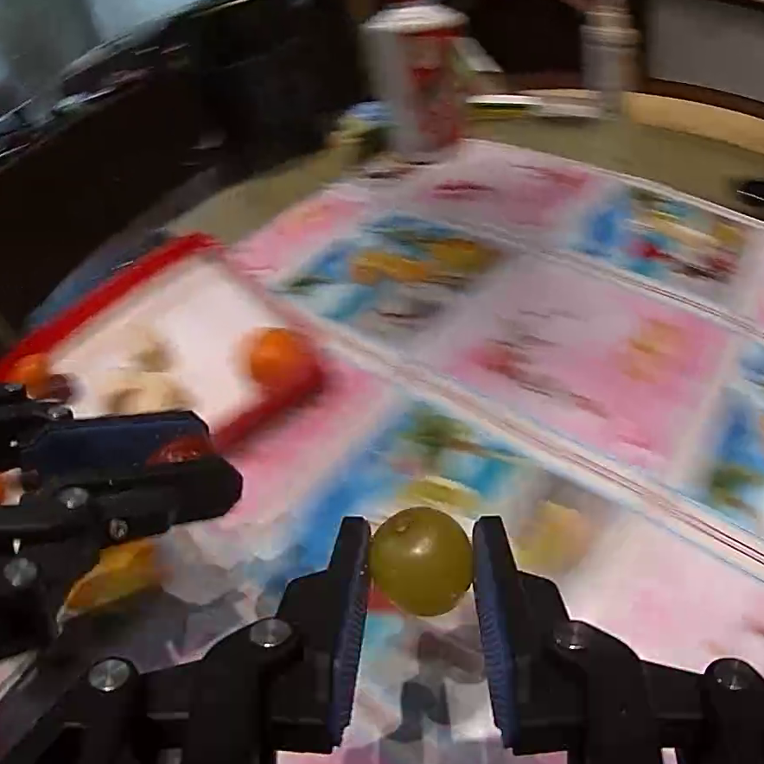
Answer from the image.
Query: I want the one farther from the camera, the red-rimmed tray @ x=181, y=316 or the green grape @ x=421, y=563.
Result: The red-rimmed tray.
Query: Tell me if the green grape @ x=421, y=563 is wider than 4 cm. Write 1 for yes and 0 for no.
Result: 0
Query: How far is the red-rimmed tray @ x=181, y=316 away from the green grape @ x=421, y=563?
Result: 32.2 cm.
